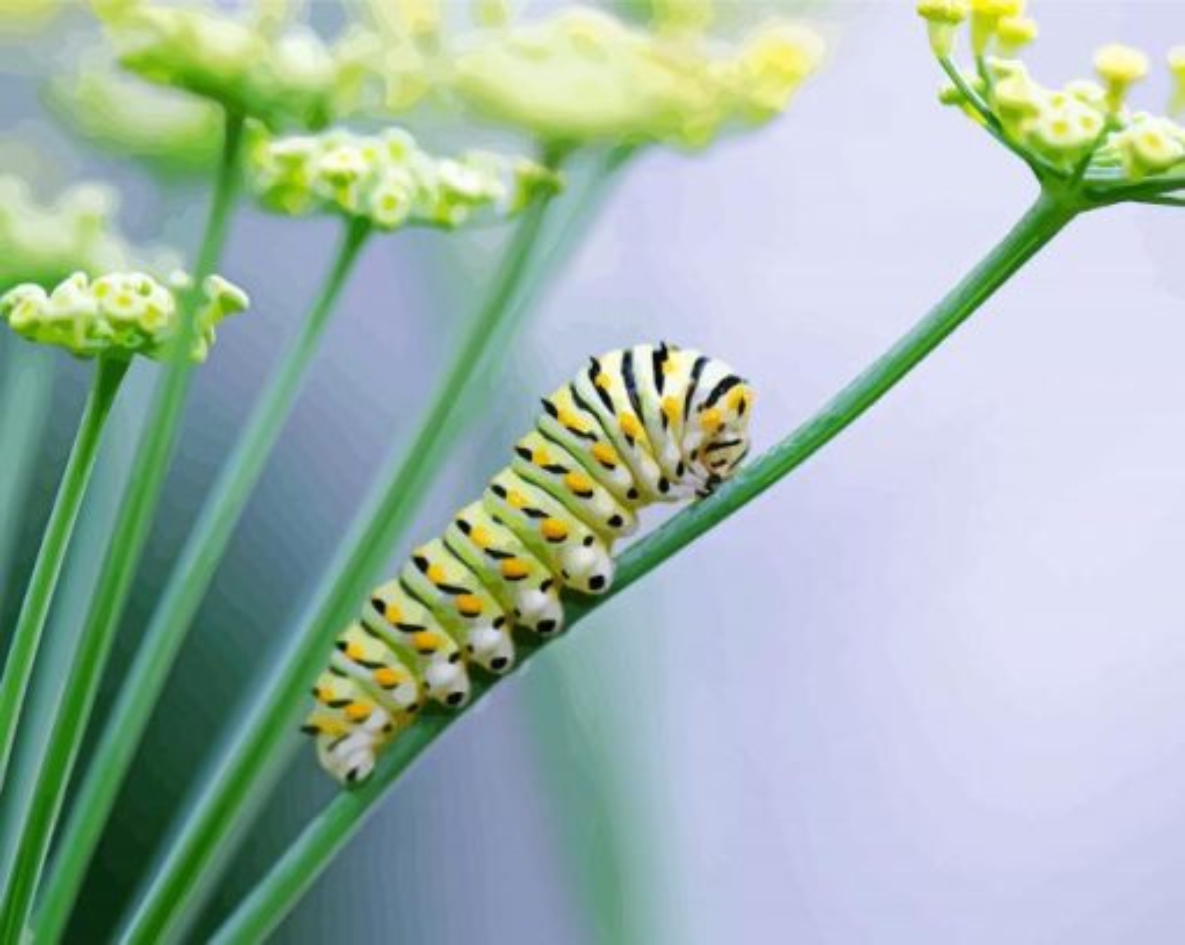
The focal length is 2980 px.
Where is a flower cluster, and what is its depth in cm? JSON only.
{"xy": [389, 179], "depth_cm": 23.0}
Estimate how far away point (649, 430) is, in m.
0.244
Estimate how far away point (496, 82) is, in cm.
23.3
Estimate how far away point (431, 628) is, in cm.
24.8
